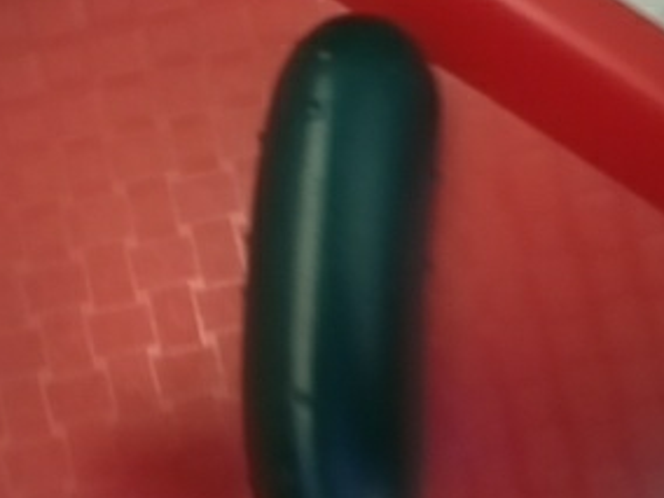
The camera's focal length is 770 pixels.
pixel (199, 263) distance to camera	4.7 inches.
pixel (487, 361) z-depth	4.6 inches.
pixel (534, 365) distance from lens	4.5 inches.
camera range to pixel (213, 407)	4.6 inches.
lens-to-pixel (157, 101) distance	4.8 inches.
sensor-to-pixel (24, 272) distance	4.7 inches.
